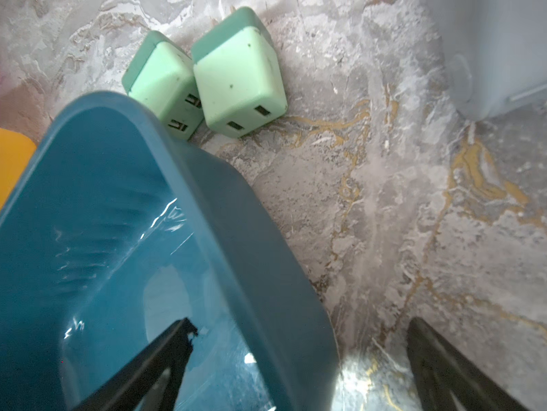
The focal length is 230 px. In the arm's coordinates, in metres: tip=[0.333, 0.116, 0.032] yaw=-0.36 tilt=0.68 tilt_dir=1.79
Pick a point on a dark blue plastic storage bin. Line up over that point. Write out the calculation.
Dark blue plastic storage bin: at (126, 178)
Going straight down, the gripper lands at: (320, 316)
Offset right in the picture ≈ -0.105 m
Offset up in the picture ≈ 0.065 m
Picture right, in the arm's axes = (cos(yaw), sin(yaw)) = (cos(-0.36), sin(-0.36)) = (0.936, -0.352)
Picture up, in the arm's axes = (-sin(yaw), cos(yaw)) = (0.352, 0.936)
Move = offset right * picture right + offset up * picture up = -0.105 * (0.936, -0.352) + 0.065 * (0.352, 0.936) = (-0.075, 0.098) m
Goal = tip + move = (0.333, 0.116) + (-0.075, 0.098) = (0.258, 0.214) m
Length of the move = sqrt((-0.075)^2 + 0.098^2) = 0.123 m
Lined up already (within 0.02 m)? 0.123 >= 0.02, so no
